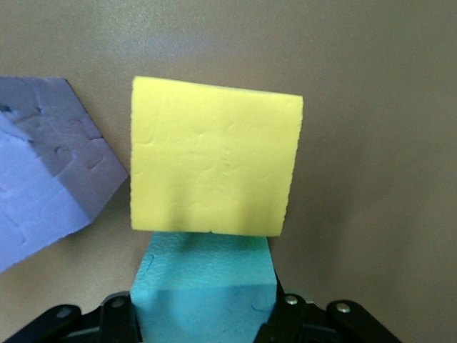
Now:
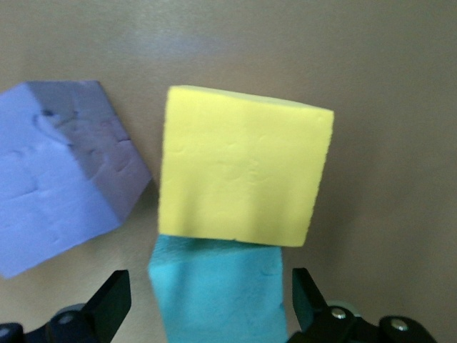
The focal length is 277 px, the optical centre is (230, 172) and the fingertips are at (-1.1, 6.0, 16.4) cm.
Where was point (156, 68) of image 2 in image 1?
[125, 63]
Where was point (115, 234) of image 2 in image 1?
[93, 236]
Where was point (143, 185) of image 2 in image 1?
[117, 183]
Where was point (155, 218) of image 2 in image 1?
[129, 214]
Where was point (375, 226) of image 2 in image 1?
[361, 218]
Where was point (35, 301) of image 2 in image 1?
[14, 312]
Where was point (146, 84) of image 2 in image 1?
[116, 80]
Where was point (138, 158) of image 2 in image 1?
[112, 156]
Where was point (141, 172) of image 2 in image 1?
[115, 170]
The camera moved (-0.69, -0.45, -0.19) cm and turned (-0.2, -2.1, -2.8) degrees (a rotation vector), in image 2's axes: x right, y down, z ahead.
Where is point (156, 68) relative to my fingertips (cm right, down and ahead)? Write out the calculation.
In image 1: (125, 63)
Lens distortion: small, but the parallax is too slight for a reliable depth
Depth by eye ≈ 14.8 cm
Right of the camera = (x - centre x) · depth / focal length = (156 - 230) · 14.8 / 277 = -4.0 cm
Down from the camera = (y - centre y) · depth / focal length = (68 - 172) · 14.8 / 277 = -5.6 cm
Offset = (right, down, depth) - fingertips = (-4.0, -5.6, 14.8) - (-1.1, 6.0, 16.4) = (-2.9, -11.6, -1.6) cm
Would the fingertips close on that exact spot? no
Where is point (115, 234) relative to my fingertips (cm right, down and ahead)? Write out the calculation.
In image 1: (93, 236)
Lens distortion: small
Without the rotation = (93, 236) rotated by (0.2, 2.1, 2.8) degrees = (103, 227)
Disparity in x = 103 - 115 = -12 px
Pixels from centre = 103 - 230 = -127 px
Depth = (focal length · move right - pixels from centre · move ahead) / disparity = (277 · (-0.69) - (-127) · (-0.19)) / (-12) = (-191.13 - 24.13) / (-12) = -215.26 / (-12) = 17.9 cm
Right of the camera = (x - centre x) · depth / focal length = (115 - 230) · 17.9 / 277 = -7.4 cm
Down from the camera = (y - centre y) · depth / focal length = (234 - 172) · 17.9 / 277 = 4.0 cm
Offset = (right, down, depth) - fingertips = (-7.4, 4.0, 17.9) - (-1.1, 6.0, 16.4) = (-6.3, -2.0, 1.5) cm
Would the fingertips close on that exact spot? no
